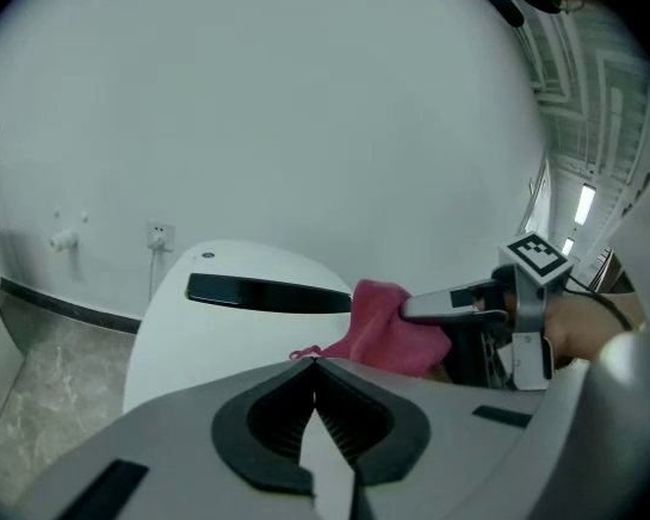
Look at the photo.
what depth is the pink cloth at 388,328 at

It's roughly 0.190 m from the lens.

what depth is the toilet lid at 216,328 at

It's roughly 0.188 m from the lens.

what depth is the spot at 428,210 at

It's roughly 0.725 m from the lens.

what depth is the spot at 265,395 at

It's roughly 0.060 m from the lens.

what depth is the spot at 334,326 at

It's roughly 0.293 m from the lens.

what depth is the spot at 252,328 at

It's roughly 0.216 m from the lens.

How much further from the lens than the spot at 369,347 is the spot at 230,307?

0.045 m, approximately.

